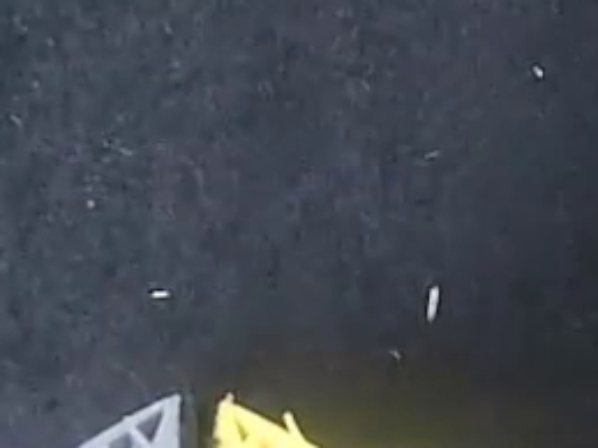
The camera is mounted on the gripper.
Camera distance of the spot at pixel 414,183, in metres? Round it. 0.15 metres.
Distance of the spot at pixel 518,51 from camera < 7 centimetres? No.
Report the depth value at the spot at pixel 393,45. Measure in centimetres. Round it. 15 centimetres.
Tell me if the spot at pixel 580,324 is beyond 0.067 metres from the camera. Yes.
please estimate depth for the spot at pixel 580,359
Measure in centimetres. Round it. 15 centimetres.
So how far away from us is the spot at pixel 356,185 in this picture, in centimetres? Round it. 15 centimetres.
